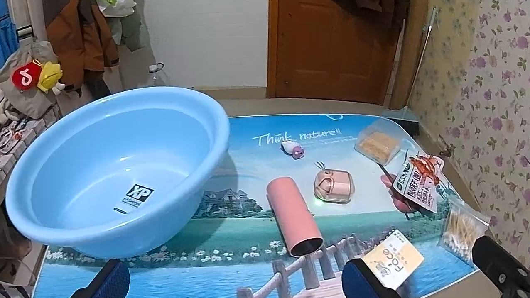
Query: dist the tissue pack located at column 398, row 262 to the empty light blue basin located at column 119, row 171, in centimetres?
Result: around 37cm
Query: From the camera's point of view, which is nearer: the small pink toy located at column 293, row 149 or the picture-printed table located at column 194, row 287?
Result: the picture-printed table
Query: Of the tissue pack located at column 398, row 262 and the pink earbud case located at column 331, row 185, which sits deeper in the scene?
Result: the pink earbud case
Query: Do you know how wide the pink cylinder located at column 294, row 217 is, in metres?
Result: around 0.04m
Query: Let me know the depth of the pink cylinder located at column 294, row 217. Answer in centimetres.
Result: around 25cm
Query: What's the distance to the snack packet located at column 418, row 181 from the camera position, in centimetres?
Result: around 31cm
